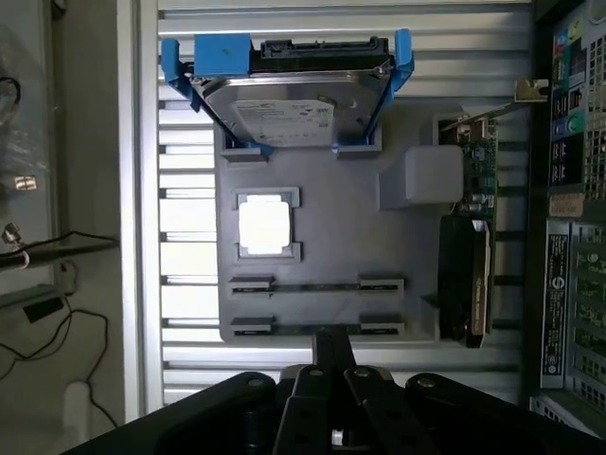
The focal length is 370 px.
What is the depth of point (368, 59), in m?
0.176
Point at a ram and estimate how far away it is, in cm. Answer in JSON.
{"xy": [317, 287], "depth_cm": 32.4}
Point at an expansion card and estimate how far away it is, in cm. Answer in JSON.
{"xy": [469, 246], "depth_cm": 25.5}
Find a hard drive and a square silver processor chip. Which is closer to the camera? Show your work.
Hard drive: at (289, 109), depth ≈ 22.1 cm
Square silver processor chip: at (264, 226), depth ≈ 31.5 cm
Comparison: 22.1 < 31.5
Closer: hard drive
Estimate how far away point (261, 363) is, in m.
0.341
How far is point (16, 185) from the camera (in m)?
1.052
